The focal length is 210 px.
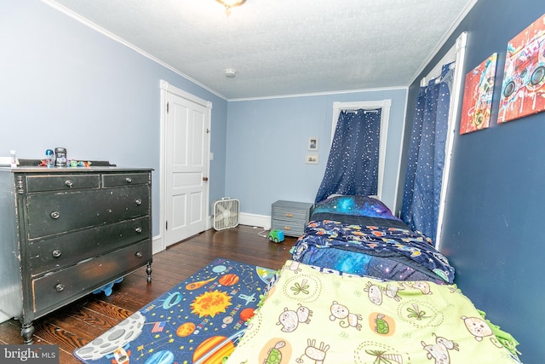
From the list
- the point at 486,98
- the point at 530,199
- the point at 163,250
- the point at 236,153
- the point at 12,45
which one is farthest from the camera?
the point at 236,153

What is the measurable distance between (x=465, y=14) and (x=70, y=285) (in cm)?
344

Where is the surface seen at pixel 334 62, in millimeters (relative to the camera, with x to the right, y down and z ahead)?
(714, -1379, 2457)

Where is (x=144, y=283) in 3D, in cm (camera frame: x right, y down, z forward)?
(-123, 98, 205)

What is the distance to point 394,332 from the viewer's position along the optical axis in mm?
927

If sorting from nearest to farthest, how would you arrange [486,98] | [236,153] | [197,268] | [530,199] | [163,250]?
[530,199] → [486,98] → [197,268] → [163,250] → [236,153]

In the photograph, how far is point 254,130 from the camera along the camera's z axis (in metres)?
3.95

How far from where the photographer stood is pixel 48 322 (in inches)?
59.2

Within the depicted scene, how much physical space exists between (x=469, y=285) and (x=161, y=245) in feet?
9.97

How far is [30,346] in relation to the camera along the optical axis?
1297 mm

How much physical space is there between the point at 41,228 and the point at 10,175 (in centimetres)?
35

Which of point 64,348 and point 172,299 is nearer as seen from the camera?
point 64,348

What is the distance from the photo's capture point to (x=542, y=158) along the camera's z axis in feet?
2.86

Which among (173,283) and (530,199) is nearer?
(530,199)

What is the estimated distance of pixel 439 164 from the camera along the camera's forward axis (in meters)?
1.75

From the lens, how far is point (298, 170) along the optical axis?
375cm

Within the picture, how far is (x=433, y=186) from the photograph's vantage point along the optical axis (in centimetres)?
183

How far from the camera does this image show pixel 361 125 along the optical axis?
3.26 m

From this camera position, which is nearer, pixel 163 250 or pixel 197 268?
pixel 197 268

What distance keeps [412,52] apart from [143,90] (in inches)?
116

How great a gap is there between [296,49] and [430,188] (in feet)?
6.10

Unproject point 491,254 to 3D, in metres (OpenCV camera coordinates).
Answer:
(1.16, 0.38, 1.13)

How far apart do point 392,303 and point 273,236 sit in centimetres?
223
